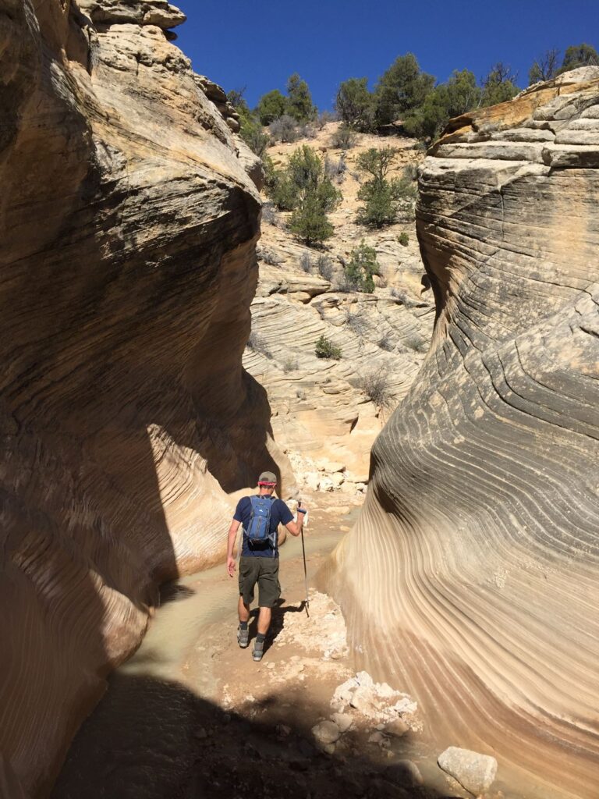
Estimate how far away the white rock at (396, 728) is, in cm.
314.1
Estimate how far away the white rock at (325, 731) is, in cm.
317.6
